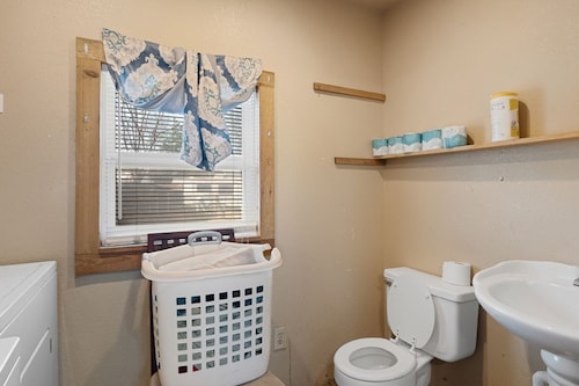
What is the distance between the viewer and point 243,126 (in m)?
1.90

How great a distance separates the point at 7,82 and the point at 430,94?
213 cm

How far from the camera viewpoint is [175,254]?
4.99 feet

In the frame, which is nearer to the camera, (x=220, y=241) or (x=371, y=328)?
(x=220, y=241)

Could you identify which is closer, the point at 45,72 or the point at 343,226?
the point at 45,72

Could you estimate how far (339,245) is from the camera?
213 centimetres

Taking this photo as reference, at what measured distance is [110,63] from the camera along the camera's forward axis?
1.51 m

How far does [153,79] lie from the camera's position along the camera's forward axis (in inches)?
62.0

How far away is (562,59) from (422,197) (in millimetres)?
972

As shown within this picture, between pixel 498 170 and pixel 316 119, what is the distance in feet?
3.51

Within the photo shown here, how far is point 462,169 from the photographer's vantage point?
1.73 m

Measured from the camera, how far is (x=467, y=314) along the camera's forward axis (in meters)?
1.59

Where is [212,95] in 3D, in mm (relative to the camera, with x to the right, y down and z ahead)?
(-398, -511, 1683)

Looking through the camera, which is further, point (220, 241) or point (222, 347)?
point (220, 241)

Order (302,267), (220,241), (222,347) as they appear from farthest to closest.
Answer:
(302,267) → (220,241) → (222,347)

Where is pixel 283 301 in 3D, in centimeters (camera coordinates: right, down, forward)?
(-3, 65, 196)

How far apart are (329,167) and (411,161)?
1.77 feet

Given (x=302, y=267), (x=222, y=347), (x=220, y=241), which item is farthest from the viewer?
(x=302, y=267)

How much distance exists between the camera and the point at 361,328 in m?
2.23

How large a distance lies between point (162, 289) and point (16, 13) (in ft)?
4.40

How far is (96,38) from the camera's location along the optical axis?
5.05 feet

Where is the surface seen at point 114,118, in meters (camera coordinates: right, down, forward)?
(-0.86, -0.37, 1.62)

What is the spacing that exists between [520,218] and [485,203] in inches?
7.0
